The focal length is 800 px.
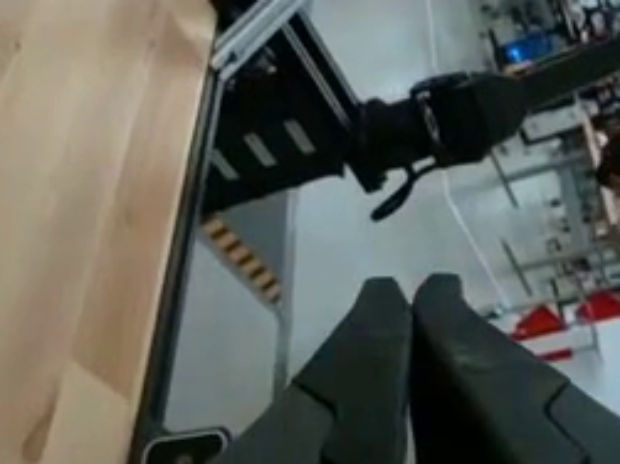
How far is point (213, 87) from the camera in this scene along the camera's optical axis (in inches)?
23.04

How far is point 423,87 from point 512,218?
154.47 inches

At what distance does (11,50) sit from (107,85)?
0.247 ft

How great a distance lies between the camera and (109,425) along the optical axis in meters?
0.389

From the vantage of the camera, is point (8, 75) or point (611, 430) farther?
point (8, 75)

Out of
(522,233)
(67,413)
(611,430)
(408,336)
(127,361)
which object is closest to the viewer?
(611,430)

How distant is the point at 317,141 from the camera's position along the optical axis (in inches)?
30.82

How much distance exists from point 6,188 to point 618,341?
11.633 ft

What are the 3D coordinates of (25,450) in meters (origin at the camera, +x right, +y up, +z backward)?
(-0.116, -0.089, -0.338)

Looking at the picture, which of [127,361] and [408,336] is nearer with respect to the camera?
[408,336]

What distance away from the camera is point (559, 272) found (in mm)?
4360

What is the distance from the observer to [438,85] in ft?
2.575

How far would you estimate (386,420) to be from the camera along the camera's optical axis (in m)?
0.068

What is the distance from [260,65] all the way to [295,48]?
35 mm

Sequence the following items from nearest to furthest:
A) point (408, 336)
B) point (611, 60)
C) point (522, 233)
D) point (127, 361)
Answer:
1. point (408, 336)
2. point (127, 361)
3. point (611, 60)
4. point (522, 233)

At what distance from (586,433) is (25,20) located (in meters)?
0.401

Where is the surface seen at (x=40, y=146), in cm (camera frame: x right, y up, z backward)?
(-13.2, 4.2, -39.5)

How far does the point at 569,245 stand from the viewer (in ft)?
14.569

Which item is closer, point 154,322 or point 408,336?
point 408,336

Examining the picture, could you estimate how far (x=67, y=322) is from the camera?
380 millimetres

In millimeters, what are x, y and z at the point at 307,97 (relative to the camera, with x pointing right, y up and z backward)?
(-2, 126, -743)

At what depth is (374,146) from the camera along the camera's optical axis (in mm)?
811

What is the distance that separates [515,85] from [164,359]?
0.467 m
